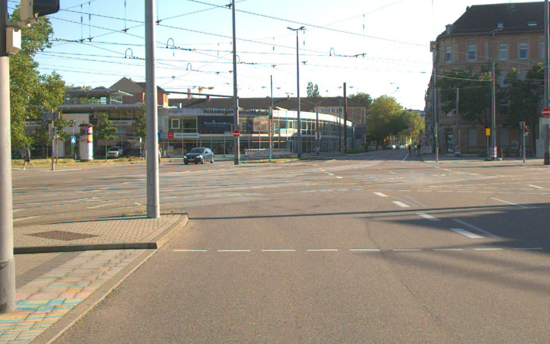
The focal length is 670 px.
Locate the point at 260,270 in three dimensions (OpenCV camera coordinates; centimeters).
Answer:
(-18, 120, 864)

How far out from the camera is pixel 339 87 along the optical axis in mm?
48988

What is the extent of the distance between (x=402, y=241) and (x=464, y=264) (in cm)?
219

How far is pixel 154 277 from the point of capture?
8.04m

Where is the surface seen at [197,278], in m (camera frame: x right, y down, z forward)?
(-0.93, 1.22, 8.08)

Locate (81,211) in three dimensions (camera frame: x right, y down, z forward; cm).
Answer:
(-478, 92, 1656)

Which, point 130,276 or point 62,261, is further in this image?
point 62,261

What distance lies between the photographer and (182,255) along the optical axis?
977cm

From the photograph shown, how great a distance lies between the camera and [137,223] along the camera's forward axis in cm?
1257

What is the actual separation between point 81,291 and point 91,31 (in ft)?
64.9

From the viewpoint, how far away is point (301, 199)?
19.6m

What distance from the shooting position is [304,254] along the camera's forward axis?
33.2ft

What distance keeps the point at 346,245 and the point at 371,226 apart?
2.98m

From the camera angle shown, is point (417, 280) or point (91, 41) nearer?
point (417, 280)

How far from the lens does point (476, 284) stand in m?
7.87

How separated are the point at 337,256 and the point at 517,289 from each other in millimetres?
2842

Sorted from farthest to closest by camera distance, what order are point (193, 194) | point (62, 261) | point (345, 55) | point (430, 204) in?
point (345, 55) → point (193, 194) → point (430, 204) → point (62, 261)

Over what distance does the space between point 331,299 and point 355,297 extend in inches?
12.3

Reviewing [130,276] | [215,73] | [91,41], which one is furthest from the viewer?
[215,73]

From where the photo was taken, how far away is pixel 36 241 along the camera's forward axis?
10.4 meters

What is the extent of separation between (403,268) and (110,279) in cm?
380

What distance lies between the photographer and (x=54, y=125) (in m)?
61.9

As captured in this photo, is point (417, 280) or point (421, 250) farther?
point (421, 250)
